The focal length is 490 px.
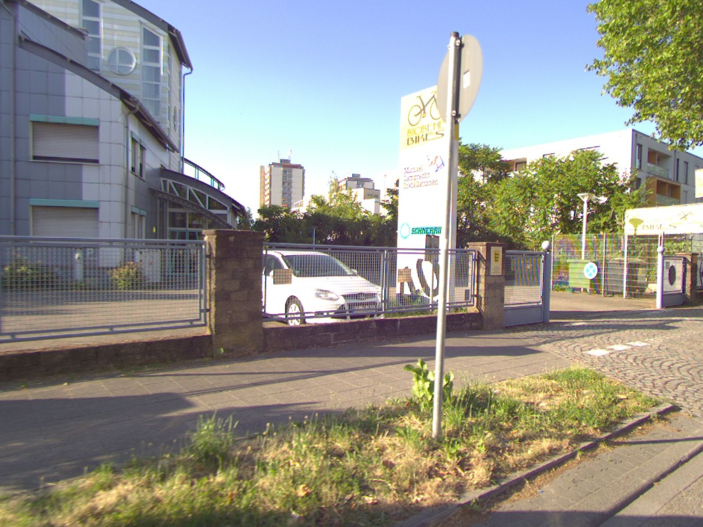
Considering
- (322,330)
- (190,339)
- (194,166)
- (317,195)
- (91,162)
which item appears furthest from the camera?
(194,166)

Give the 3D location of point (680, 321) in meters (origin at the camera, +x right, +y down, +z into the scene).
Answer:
(7.47, 1.27, 10.77)

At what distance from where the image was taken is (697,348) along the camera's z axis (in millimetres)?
7760

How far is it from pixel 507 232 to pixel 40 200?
22.5 metres

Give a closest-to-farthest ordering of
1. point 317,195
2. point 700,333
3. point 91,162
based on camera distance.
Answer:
1. point 700,333
2. point 91,162
3. point 317,195

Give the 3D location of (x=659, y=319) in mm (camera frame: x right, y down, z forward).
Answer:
(7233, 1258, 11165)

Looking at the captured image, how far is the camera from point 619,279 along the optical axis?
56.8 ft

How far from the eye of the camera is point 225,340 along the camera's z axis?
6.18 m

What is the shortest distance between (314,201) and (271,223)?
2174cm

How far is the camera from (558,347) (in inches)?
297

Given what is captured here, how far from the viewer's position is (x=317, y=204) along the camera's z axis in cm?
5514

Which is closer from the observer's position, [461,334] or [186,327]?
[186,327]

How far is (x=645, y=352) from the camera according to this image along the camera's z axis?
7.30 metres

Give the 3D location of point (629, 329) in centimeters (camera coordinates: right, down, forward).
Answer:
(553, 127, 949)

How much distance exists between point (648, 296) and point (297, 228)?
52772mm

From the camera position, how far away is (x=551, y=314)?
12096 millimetres

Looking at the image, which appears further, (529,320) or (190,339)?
(529,320)

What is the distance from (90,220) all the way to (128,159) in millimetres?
3061

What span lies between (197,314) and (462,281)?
4.79 metres

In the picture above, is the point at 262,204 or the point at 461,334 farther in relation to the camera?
the point at 262,204

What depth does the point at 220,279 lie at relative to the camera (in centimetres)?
615

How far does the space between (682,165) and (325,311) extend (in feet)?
181

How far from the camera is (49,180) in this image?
774 inches
